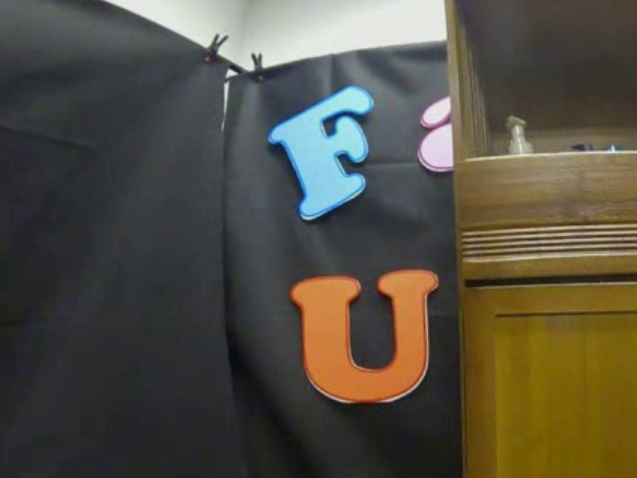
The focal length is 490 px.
- estimated depth of point (x=463, y=208): 471 mm.
- point (x=205, y=426) depth: 818 mm.
- distance point (x=422, y=400) to point (x=138, y=65): 944 mm.
- point (x=138, y=65) depth from viewpoint: 867 mm.
- point (x=235, y=44) distance from viewpoint: 1391 mm.
